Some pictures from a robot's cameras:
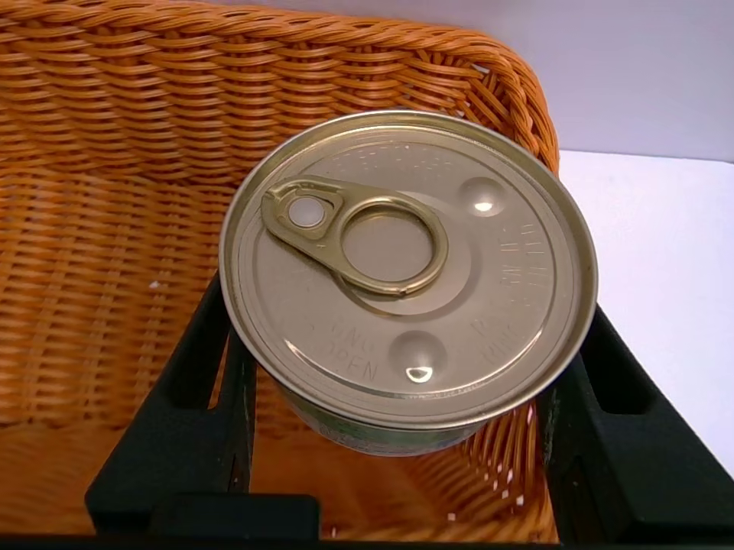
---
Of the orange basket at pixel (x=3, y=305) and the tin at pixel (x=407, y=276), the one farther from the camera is the orange basket.
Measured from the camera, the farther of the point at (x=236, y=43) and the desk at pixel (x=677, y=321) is the desk at pixel (x=677, y=321).
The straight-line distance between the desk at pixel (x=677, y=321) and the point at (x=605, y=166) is 101 millimeters.
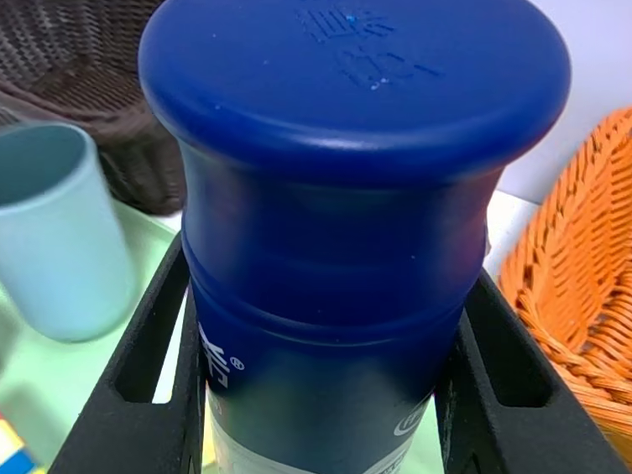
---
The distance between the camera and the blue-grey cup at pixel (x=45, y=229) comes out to 237 millimeters.
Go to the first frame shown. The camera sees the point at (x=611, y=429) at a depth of 86 millimeters.
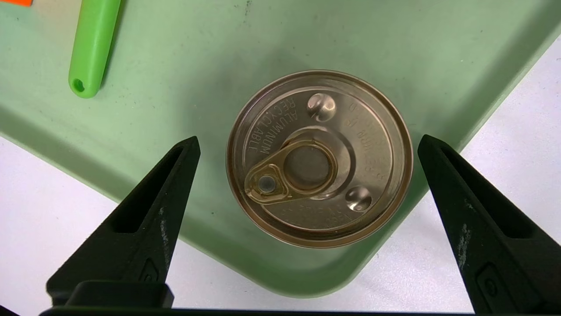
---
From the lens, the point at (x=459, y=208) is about 94 millimeters away.
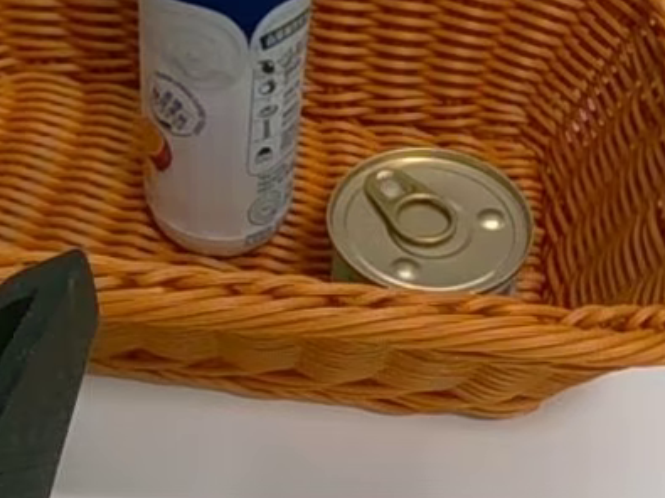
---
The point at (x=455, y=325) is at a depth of 282 millimeters.
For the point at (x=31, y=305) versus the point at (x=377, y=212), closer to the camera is the point at (x=31, y=305).
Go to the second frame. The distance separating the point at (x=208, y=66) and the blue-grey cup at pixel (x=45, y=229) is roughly 208 millimeters.
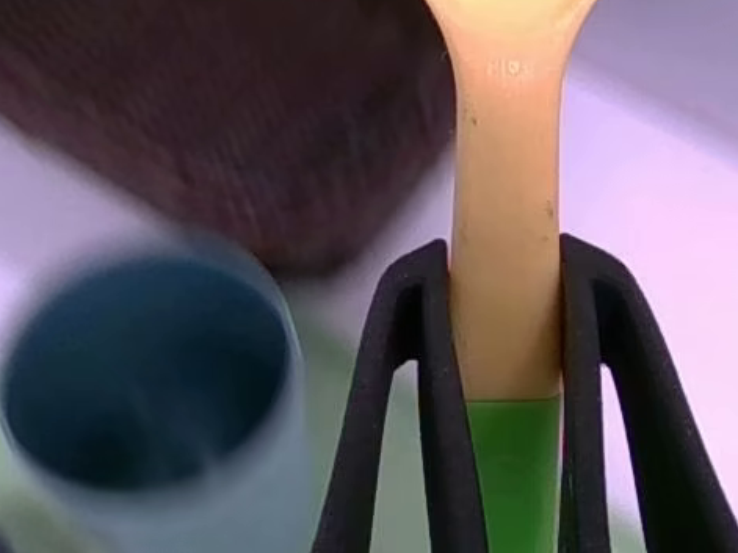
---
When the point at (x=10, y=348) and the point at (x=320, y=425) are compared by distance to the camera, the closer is the point at (x=10, y=348).
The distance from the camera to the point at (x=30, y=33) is 435 millimeters.
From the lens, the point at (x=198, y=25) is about 438 millimeters away.
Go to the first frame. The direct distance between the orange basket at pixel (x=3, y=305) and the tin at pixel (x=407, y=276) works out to 209 millimeters.
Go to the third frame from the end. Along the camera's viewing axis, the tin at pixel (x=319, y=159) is 107 millimeters out.
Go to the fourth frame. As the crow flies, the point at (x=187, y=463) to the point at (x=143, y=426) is 20 millimeters.
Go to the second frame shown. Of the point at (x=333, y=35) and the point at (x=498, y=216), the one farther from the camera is the point at (x=498, y=216).
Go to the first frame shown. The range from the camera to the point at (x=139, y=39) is 185 millimeters.
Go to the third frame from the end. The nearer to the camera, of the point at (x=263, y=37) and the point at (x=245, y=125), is the point at (x=245, y=125).
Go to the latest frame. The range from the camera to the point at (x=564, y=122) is 428 millimeters.
